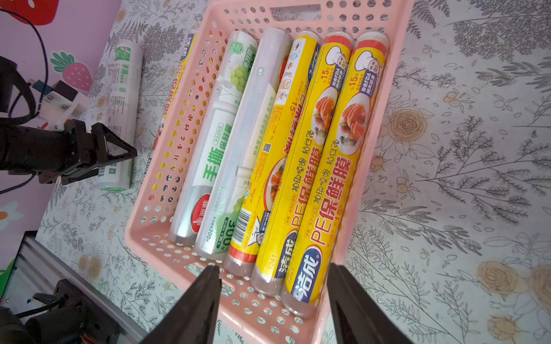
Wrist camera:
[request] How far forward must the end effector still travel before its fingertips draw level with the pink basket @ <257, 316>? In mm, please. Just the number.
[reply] 47
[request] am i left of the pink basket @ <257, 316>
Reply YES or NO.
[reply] NO
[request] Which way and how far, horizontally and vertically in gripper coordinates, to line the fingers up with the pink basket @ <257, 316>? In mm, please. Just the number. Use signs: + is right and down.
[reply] (-15, 117)
